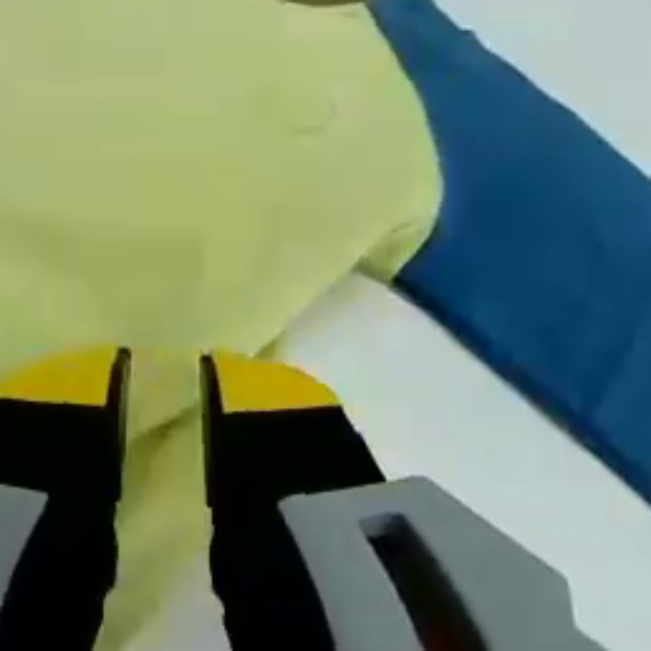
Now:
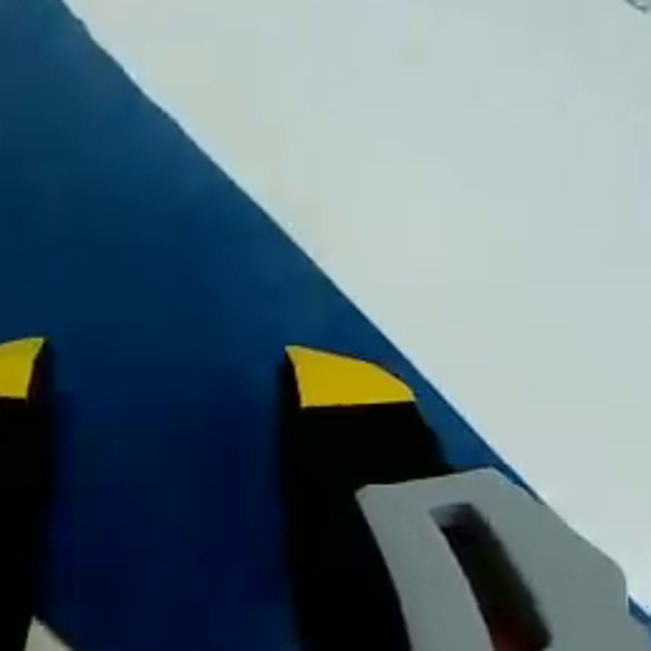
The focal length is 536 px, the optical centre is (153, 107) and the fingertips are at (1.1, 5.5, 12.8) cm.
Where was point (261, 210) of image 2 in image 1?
out of view
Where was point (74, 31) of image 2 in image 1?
[467, 40]
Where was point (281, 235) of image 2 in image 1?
out of view
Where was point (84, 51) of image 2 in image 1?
[485, 58]
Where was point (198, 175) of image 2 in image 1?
[626, 170]
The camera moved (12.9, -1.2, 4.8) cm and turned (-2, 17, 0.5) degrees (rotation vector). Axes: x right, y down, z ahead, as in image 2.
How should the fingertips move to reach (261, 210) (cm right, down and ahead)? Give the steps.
Match in image 1: out of view, so can't triangulate
Estimated depth ≈ 17.8 cm
Right of the camera = (x - centre x) · depth / focal length = (261 - 153) · 17.8 / 536 = 3.6 cm
Down from the camera = (y - centre y) · depth / focal length = (210 - 107) · 17.8 / 536 = 3.4 cm
From the fingertips = (right, down, depth) - fingertips = (3.6, 3.4, 17.8) - (1.1, 5.5, 12.8) = (2.5, -2.1, 5.0) cm
Between the fingers? no
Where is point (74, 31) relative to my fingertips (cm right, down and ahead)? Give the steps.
Match in image 1: (467, 40)
Lens distortion: too large to triangulate
Estimated depth ≈ 24.4 cm
Right of the camera = (x - centre x) · depth / focal length = (74 - 153) · 24.4 / 536 = -3.6 cm
Down from the camera = (y - centre y) · depth / focal length = (31 - 107) · 24.4 / 536 = -3.5 cm
From the fingertips = (right, down, depth) - fingertips = (-3.6, -3.5, 24.4) - (1.1, 5.5, 12.8) = (-4.7, -9.0, 11.6) cm
Between the fingers? no
